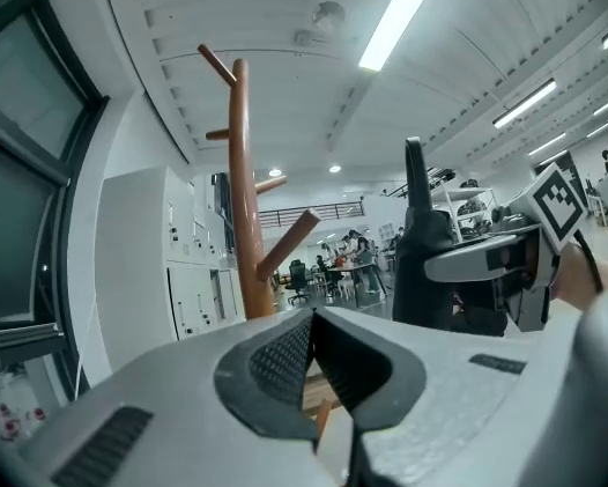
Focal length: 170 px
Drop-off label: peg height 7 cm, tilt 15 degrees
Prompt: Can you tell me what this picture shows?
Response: A gripper's-eye view of a bright, white-walled room with a brown wooden peg rack, white lockers, a second hand-held device with a black-and-white square marker, and people around tables in the background.

Prompt: So how far away from us is the point at 324,110 in this picture, in m?
Response: 1.64

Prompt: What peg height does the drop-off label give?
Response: The label gives a peg height of 7 cm.

Prompt: Where along the depth axis is the point at 230,268, counting from the camera, in m?
Response: 1.50

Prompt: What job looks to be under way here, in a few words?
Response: Possibly handling something by a wooden rack

Prompt: What distance is the coat stand near 241,194 from the camera at, in m?
Response: 0.19

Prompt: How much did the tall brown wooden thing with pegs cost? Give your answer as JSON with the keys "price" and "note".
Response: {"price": null, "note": "The photo can't show what it cost."}

